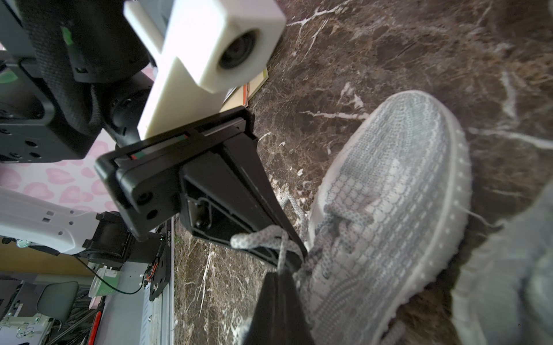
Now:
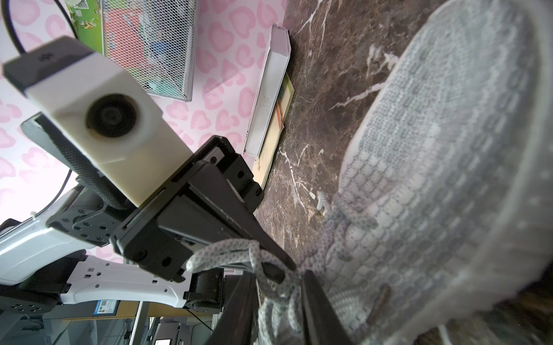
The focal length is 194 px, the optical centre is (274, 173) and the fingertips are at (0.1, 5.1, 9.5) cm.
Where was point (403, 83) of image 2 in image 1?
[375, 131]
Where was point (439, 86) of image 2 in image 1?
[396, 137]
